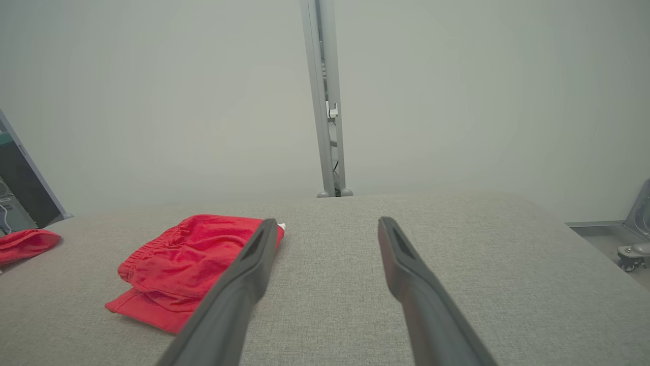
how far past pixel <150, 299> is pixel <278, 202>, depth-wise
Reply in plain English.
Estimated 0.240 m.
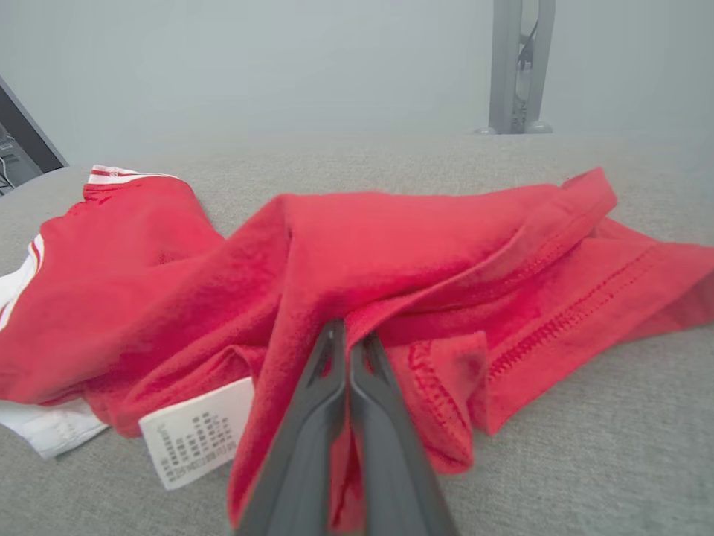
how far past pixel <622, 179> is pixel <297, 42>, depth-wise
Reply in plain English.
Estimated 0.344 m.
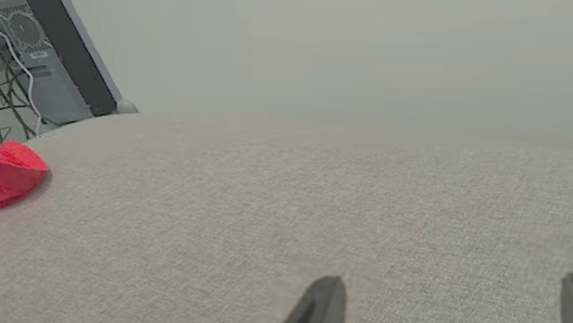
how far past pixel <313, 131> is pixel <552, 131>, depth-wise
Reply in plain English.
Estimated 0.136 m.
